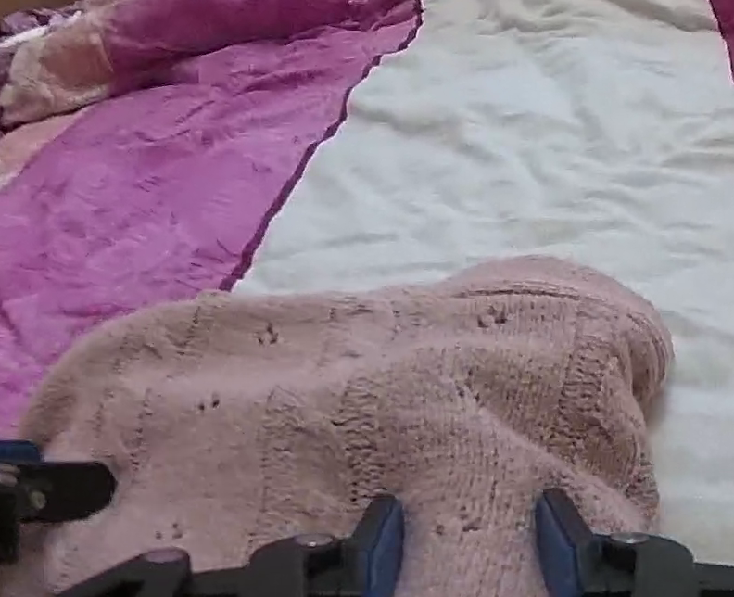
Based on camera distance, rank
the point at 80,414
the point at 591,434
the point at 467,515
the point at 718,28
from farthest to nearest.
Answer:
the point at 718,28 > the point at 80,414 > the point at 591,434 > the point at 467,515

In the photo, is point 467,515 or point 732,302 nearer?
point 467,515

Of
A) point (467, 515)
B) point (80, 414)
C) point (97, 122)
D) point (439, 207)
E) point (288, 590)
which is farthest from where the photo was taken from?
point (97, 122)

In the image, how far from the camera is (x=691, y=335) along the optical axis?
0.229 metres

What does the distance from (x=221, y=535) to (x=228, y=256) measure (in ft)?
0.799

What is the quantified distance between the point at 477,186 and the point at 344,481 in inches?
9.34

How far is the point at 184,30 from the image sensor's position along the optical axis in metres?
0.726

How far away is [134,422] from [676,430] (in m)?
0.172

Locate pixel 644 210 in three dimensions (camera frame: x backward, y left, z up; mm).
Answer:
(-301, -128, 42)

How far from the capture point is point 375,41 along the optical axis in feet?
2.110

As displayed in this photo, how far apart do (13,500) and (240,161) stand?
37.0cm

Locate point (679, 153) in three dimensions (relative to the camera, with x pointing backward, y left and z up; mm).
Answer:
(-330, -161, 79)

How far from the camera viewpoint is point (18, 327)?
0.385 meters

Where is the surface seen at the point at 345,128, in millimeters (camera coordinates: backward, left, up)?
(-483, 17, 121)

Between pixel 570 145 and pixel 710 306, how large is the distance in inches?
6.09

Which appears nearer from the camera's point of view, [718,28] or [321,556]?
[321,556]

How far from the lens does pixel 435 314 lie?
203 millimetres

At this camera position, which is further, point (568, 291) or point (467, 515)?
point (568, 291)

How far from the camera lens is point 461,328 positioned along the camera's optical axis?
19.6 cm

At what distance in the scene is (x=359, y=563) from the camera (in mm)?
100

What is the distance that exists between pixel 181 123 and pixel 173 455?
489 millimetres

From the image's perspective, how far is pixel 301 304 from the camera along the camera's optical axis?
0.243m

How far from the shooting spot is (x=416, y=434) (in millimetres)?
144
